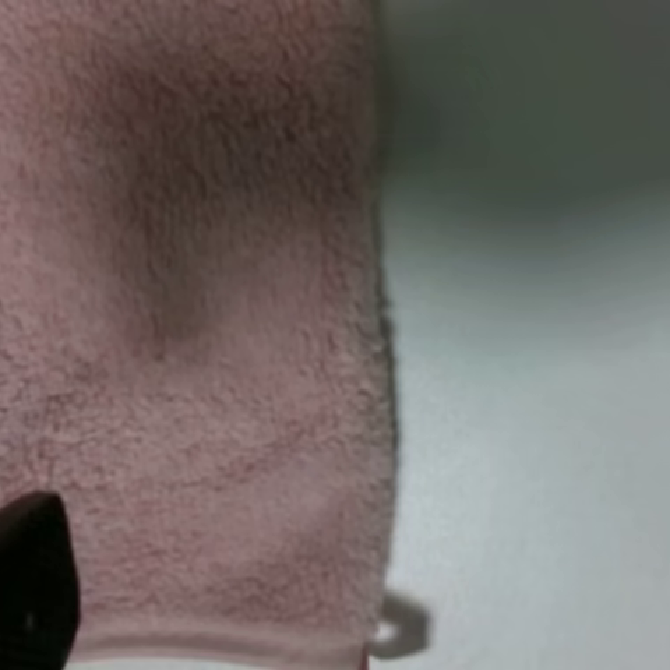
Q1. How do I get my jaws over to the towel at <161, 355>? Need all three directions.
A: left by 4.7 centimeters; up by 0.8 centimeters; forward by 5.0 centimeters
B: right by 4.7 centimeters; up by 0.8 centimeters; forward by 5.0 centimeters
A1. A: left by 4.7 centimeters; up by 0.8 centimeters; forward by 5.0 centimeters

